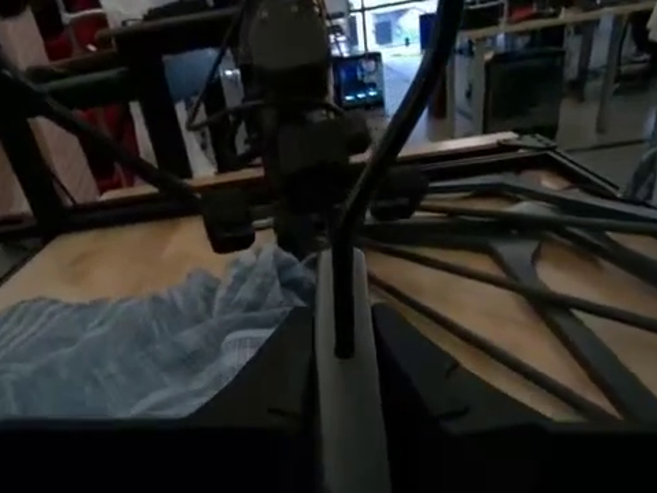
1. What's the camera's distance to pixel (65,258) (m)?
0.56
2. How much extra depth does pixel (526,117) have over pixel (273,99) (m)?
2.83
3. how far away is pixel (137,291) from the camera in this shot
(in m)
0.47
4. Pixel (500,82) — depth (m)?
3.07
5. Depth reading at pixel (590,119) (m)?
3.22
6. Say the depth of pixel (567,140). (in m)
2.91
